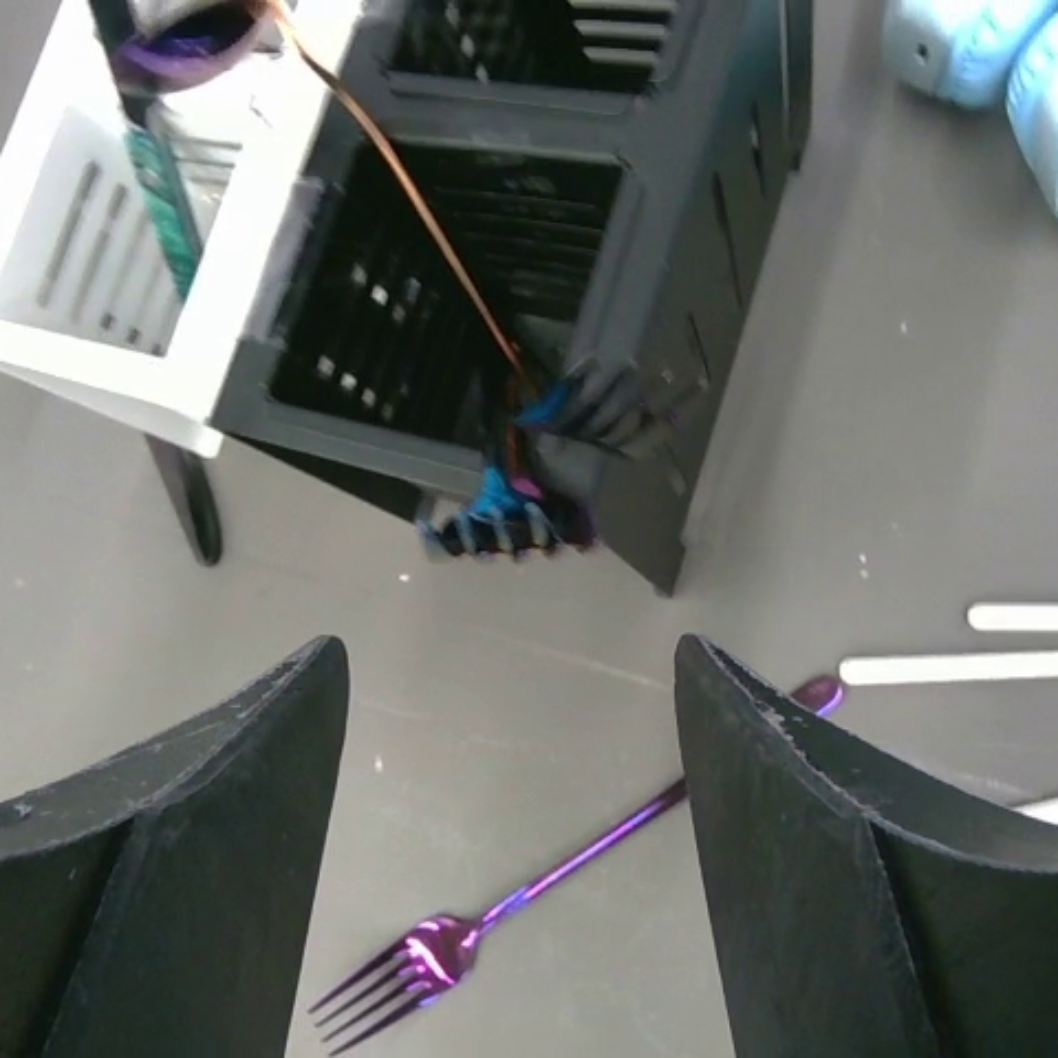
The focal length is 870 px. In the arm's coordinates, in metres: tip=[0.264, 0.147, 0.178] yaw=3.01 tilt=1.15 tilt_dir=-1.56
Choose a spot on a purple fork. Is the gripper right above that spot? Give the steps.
Purple fork: at (426, 964)
Where the gripper would land: (656, 708)
Gap right in the image: about -0.084 m
Gap up in the image: about -0.090 m
Image right, in the arm's axes = (cos(yaw), sin(yaw)) = (cos(3.01), sin(3.01)) = (-0.991, 0.131)
Image up, in the arm's axes = (-sin(yaw), cos(yaw)) = (-0.131, -0.991)
Move = gap right * image right + gap up * image up = -0.084 * (-0.991, 0.131) + (-0.090) * (-0.131, -0.991) = (0.095, 0.078) m
Goal = tip + move = (0.264, 0.147) + (0.095, 0.078) = (0.359, 0.225) m
Distance to move = sqrt(0.095^2 + 0.078^2) = 0.123 m
Lined up (within 0.02 m)? 0.123 >= 0.02, so no
